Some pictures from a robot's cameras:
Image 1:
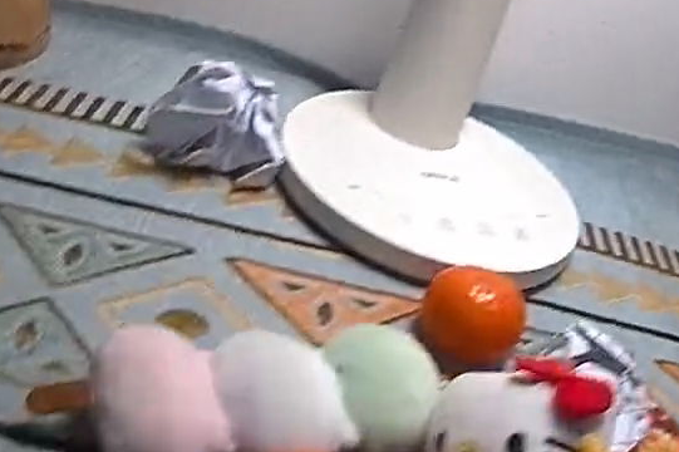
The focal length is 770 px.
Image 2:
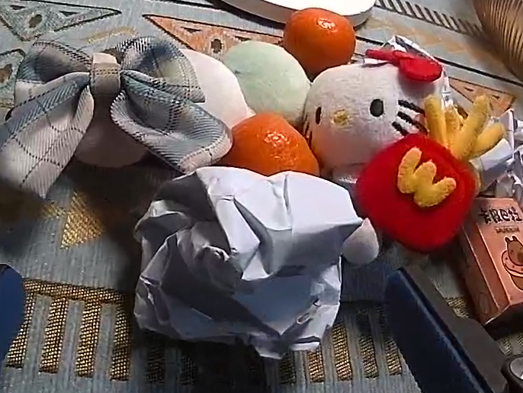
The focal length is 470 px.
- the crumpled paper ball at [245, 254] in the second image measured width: 61mm
